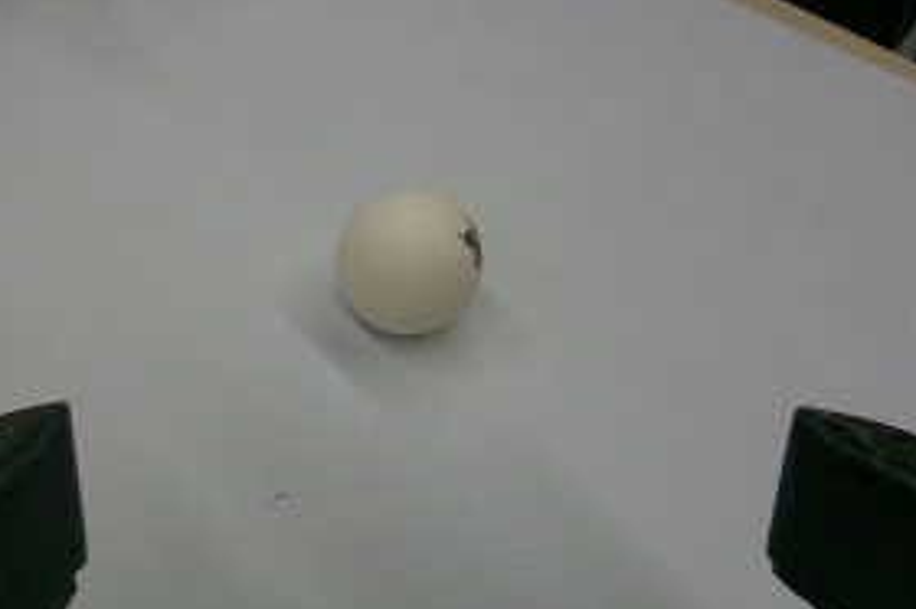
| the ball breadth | 3.8 cm |
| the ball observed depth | 18.0 cm |
